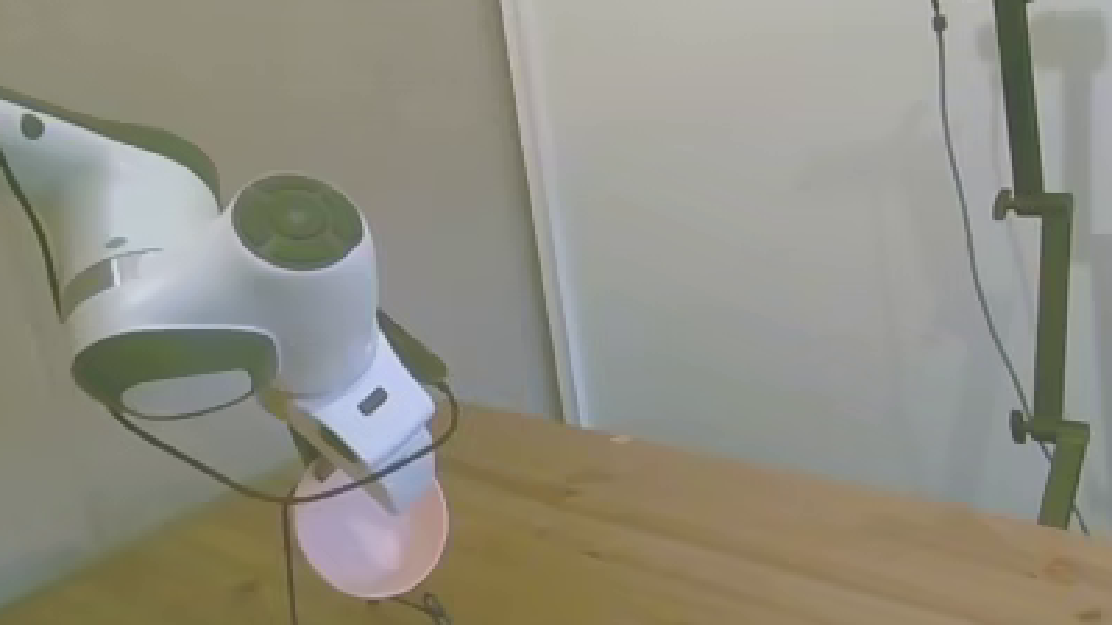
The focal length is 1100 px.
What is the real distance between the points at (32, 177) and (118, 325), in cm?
10.6
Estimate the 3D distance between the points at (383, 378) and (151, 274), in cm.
17.1
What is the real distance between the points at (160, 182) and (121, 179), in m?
0.02
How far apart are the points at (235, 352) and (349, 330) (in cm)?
6.7
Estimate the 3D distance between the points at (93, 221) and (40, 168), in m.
0.04
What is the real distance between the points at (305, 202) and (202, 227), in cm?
7.8
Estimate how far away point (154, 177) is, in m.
0.65
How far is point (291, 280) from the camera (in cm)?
59.8
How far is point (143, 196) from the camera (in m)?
0.64
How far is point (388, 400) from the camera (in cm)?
72.0
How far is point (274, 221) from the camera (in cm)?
60.3
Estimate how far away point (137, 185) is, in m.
0.64
